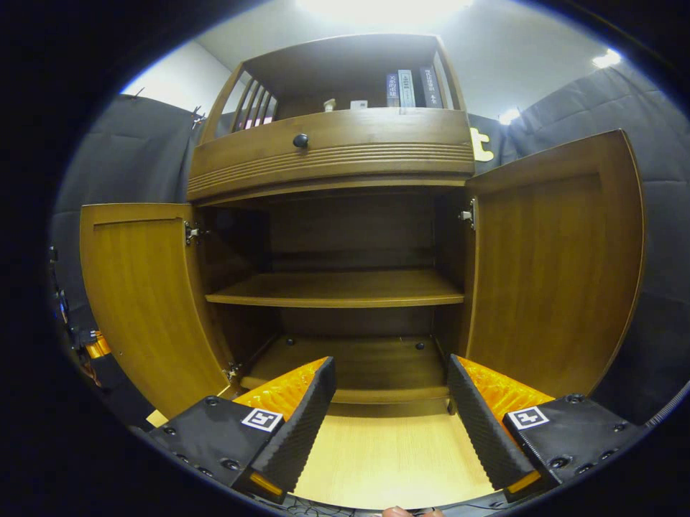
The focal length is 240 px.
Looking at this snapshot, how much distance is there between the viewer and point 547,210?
0.15 m

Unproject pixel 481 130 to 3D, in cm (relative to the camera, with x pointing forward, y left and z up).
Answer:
(92.2, -70.1, 82.8)

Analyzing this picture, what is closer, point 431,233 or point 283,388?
point 283,388

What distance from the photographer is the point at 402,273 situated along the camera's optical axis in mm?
565

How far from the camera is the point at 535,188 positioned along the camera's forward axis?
6.41 inches

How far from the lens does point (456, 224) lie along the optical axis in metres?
0.41

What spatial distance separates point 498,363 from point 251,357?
607 millimetres

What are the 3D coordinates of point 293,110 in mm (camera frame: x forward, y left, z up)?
(644, 215, 587)

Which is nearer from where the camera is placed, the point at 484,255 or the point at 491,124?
the point at 484,255

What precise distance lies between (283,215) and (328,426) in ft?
2.28

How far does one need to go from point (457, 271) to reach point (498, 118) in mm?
1311

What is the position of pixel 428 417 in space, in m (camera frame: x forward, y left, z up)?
(0.409, -0.180, -0.445)

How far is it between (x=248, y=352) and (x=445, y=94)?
904mm

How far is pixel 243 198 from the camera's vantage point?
37.5 cm

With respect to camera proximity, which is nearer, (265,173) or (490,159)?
(265,173)

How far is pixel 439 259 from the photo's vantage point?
1.895 ft

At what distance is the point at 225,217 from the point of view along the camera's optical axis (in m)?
0.52

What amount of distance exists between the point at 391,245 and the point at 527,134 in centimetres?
100.2

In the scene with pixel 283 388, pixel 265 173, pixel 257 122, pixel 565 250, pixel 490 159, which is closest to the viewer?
pixel 283 388

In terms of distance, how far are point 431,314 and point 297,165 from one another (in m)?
0.63

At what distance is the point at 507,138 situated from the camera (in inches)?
35.15

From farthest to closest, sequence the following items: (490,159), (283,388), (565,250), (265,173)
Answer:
(490,159) → (265,173) → (565,250) → (283,388)

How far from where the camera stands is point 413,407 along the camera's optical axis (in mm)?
460
